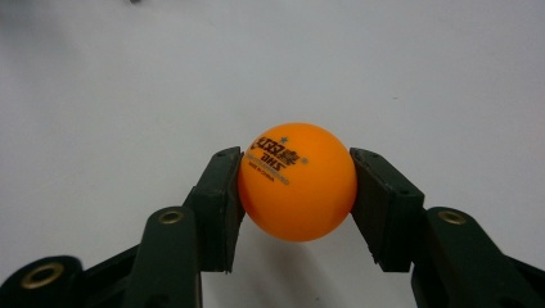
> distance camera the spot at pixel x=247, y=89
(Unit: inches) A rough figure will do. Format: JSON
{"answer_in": 7}
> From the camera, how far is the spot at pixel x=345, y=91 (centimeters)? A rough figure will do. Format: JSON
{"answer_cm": 19}
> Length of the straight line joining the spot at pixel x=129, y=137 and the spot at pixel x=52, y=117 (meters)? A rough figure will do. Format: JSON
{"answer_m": 0.05}
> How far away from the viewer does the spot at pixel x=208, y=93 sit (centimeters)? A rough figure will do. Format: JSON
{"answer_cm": 18}
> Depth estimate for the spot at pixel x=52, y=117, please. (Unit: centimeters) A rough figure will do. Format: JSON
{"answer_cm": 16}
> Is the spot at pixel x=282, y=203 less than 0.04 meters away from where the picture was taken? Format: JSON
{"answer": false}
